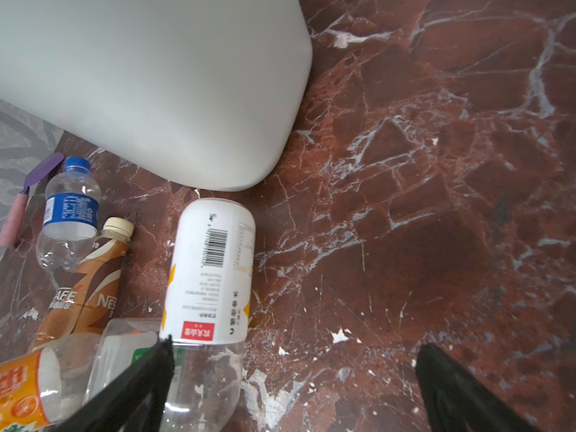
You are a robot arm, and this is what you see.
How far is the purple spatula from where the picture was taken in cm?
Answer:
49.5 cm
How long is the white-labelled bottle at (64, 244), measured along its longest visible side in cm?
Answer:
15.5 cm
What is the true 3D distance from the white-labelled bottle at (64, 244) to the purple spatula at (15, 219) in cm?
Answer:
28.7 cm
